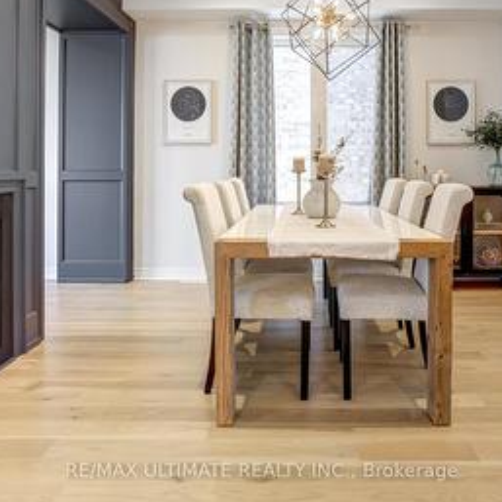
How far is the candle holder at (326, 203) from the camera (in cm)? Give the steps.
Opposite edges: (326, 177), (326, 228)
Physical span ≈ 27.0 cm
Apparent span = 228 - 177 = 51 px
Focal length ≈ 530 px
Distance from the camera = focal length · physical span / apparent span = 530 · 27.0 / 51 = 280.6 cm
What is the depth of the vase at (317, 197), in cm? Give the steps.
Opposite edges: (318, 179), (318, 218)
Physical span ≈ 22.4 cm
Apparent span = 218 - 179 = 39 px
Distance from the camera = focal length · physical span / apparent span = 530 · 22.4 / 39 = 304.4 cm
